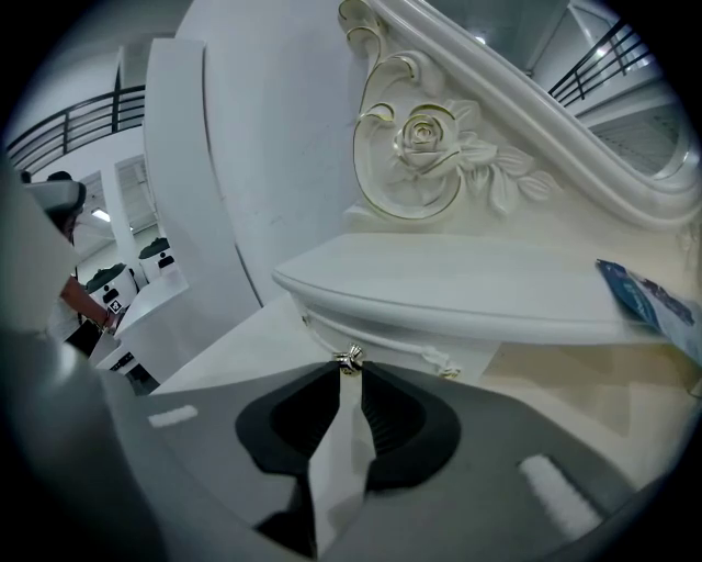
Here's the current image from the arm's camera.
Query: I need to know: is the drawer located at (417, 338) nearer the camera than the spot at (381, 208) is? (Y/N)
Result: Y
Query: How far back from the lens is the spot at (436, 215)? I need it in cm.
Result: Roughly 15.1cm
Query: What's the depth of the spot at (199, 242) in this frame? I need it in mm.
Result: Roughly 498mm
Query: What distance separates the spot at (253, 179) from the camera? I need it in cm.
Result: Roughly 36.8cm
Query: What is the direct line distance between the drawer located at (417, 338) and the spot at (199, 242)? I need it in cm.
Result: Roughly 77.1cm
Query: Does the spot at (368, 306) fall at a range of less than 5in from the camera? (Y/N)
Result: Y
